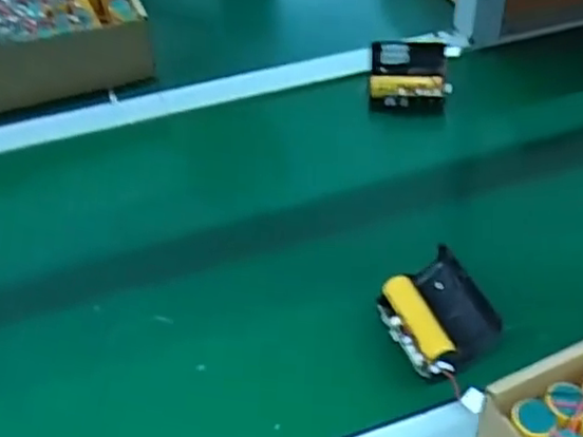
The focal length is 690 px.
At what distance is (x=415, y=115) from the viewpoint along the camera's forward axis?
717 millimetres

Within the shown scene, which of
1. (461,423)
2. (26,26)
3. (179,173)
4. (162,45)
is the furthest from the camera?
(179,173)

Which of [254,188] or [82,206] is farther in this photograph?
[254,188]

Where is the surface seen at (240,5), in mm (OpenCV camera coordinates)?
(-75, -312, 1009)

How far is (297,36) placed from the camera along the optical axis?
105.6 cm

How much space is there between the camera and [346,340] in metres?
0.546

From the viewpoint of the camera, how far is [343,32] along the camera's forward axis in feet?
3.508

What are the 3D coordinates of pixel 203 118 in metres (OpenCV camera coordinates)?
(-0.136, -0.154, 1.065)

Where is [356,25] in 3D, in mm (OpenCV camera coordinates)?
(101, -299, 1067)

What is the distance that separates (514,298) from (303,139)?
2.145 feet

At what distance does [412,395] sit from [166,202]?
654mm

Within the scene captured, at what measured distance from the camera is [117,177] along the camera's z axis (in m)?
1.022

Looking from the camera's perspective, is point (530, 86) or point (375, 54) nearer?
point (375, 54)

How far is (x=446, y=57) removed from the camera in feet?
2.295

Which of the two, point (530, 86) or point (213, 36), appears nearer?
point (530, 86)

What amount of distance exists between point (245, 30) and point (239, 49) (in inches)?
1.16

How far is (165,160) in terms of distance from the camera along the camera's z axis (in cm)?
106.2

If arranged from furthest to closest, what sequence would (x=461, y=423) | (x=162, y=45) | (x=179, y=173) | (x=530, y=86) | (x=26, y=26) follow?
(x=179, y=173) > (x=162, y=45) > (x=530, y=86) > (x=26, y=26) > (x=461, y=423)

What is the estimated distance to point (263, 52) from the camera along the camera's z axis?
41.32 inches

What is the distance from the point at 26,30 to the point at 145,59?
12.1 centimetres

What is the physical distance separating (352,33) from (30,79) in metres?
0.546

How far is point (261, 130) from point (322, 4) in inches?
8.52

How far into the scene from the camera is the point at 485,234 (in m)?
0.593
